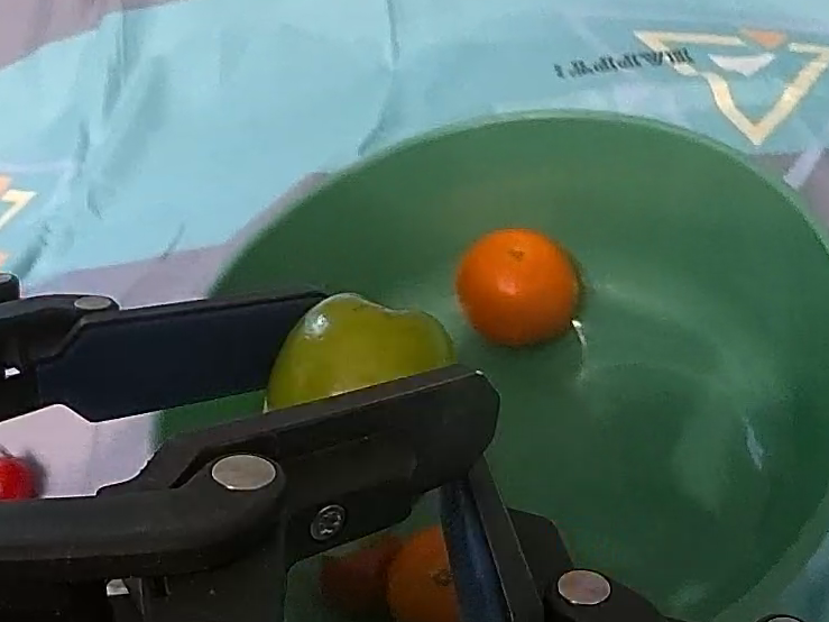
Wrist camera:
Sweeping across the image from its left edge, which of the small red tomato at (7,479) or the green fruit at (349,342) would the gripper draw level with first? the small red tomato
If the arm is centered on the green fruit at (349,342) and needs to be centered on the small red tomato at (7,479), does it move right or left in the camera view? left
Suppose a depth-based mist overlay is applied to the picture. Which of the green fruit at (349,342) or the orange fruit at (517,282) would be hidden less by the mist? the green fruit
